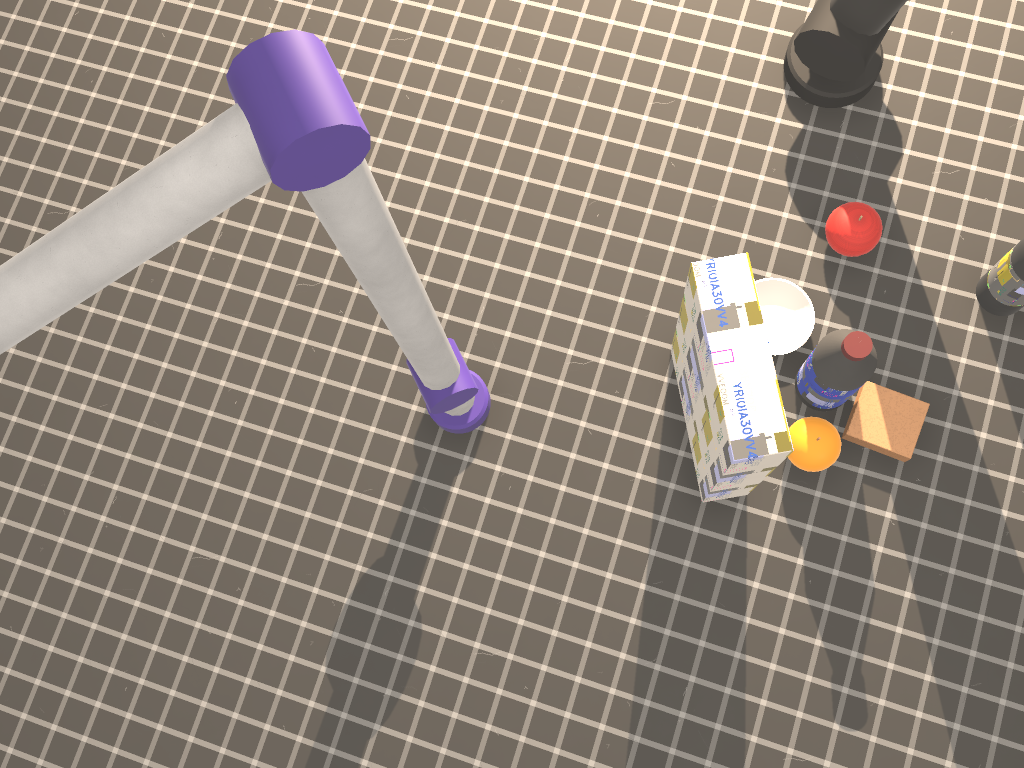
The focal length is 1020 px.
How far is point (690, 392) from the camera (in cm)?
116.9
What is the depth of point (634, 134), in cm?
136.9
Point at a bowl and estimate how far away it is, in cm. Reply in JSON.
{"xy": [785, 314], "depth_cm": 128.9}
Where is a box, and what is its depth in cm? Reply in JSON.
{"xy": [885, 421], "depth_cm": 122.4}
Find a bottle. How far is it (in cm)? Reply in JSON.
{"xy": [836, 369], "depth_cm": 112.3}
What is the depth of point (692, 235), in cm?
132.9
